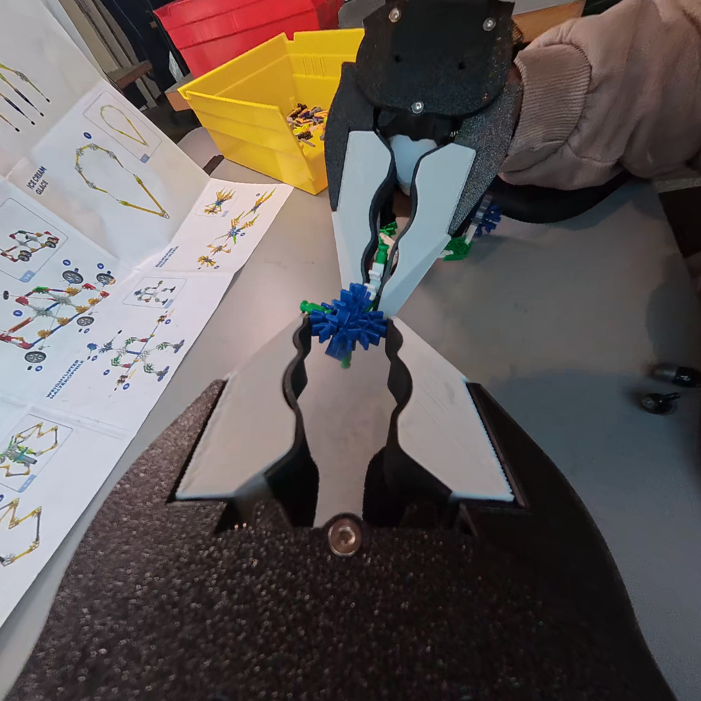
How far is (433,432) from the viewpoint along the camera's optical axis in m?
0.08

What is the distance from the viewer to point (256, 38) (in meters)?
0.52

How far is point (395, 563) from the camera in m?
0.05

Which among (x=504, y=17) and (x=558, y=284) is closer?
(x=504, y=17)

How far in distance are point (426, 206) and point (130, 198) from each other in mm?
408

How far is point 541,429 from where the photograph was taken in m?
0.18

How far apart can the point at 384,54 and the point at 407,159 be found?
1.80 inches

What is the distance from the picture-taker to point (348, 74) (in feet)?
0.49

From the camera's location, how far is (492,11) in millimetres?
132

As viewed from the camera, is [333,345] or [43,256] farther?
[43,256]

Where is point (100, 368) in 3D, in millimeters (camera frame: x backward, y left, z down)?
(-298, 254, 19)

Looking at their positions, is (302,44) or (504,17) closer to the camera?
(504,17)

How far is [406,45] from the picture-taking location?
0.459 ft

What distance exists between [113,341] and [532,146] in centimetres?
42.7

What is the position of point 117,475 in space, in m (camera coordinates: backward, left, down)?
(-0.229, 0.182, 0.097)

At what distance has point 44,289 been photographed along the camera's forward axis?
320mm

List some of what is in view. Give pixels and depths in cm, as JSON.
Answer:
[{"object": "blue star", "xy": [354, 320], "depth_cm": 14.2}, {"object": "picture sheet", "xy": [125, 303], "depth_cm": 34.9}]

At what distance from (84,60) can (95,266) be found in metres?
0.23
